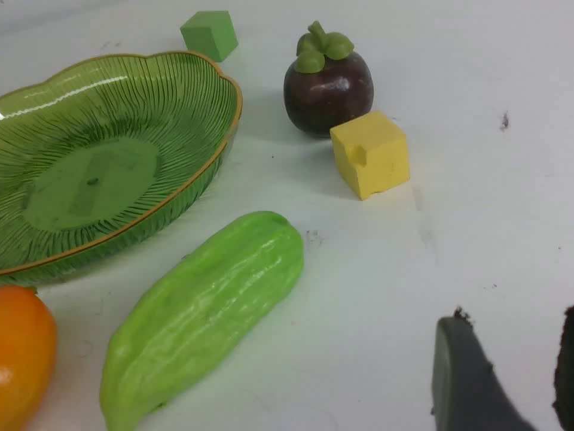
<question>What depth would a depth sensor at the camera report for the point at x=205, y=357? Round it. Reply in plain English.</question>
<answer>Depth: 10 in.</answer>
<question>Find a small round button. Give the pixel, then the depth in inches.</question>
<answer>I can't find the small round button in this picture.</answer>
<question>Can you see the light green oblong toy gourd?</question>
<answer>yes</answer>
